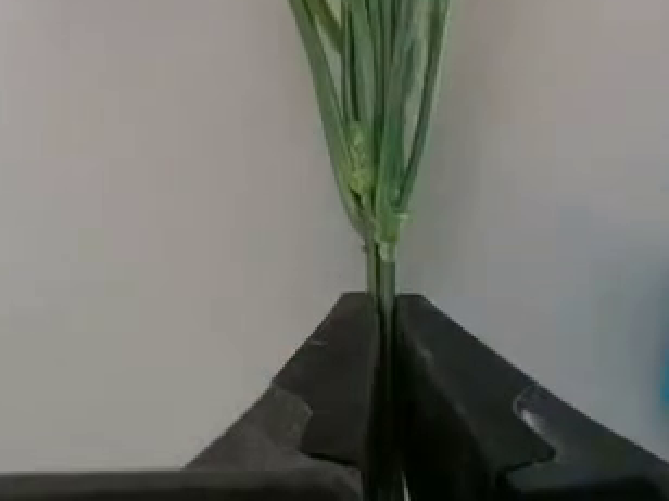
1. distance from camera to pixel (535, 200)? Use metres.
0.177
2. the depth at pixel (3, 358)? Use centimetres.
15.9
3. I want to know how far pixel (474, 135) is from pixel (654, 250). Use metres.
0.053
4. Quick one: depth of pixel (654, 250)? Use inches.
6.7
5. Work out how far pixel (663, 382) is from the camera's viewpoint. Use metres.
0.155
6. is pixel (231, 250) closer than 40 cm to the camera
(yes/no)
yes
